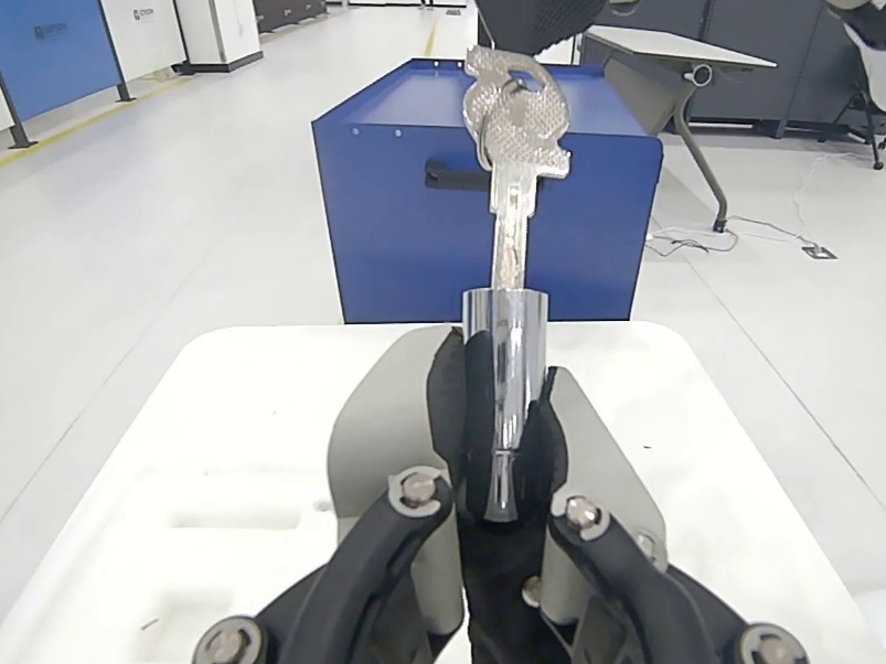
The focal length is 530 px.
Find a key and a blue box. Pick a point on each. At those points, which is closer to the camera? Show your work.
Key: at (514, 108), depth ≈ 13.5 cm
Blue box: at (402, 177), depth ≈ 62.3 cm
Depths: 13.5 < 62.3
Closer to the camera: key
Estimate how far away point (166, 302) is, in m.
1.81
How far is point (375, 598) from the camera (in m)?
0.08
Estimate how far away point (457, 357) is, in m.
0.12
